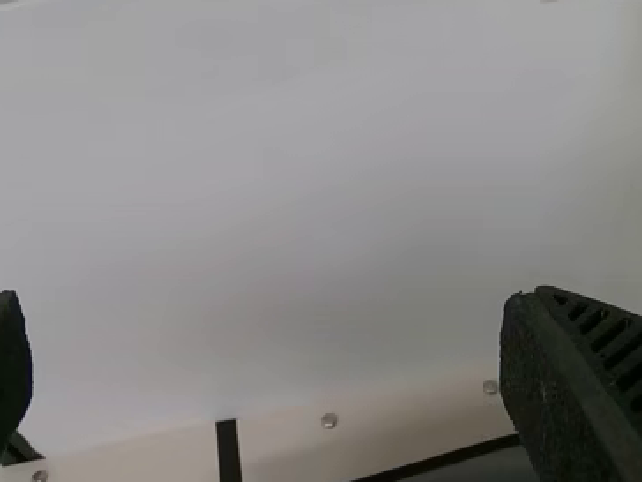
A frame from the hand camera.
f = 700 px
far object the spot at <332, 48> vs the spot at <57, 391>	spot at <57, 391>
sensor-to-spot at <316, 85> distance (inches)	14.2
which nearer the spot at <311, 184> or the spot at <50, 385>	spot at <311, 184>
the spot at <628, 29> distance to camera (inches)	14.3
